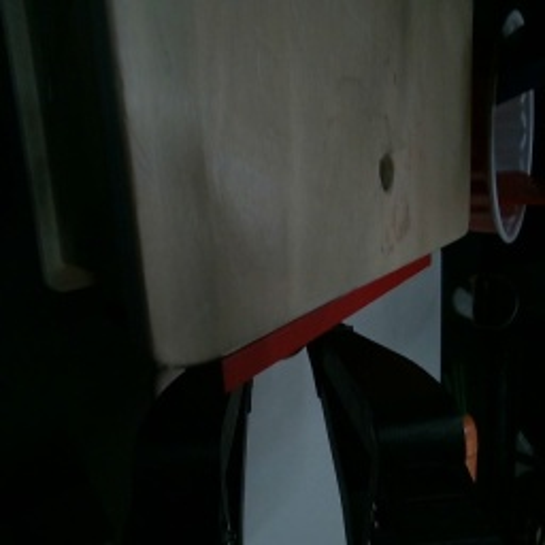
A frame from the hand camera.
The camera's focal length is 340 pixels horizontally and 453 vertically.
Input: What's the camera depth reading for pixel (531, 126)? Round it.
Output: 9 in.
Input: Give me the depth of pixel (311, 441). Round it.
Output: 11 in.
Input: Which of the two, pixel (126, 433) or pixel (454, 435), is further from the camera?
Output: Pixel (126, 433).
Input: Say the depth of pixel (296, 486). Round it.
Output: 10 in.
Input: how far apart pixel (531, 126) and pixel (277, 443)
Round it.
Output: 9 in.
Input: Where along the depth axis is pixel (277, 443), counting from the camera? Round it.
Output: 9 in.
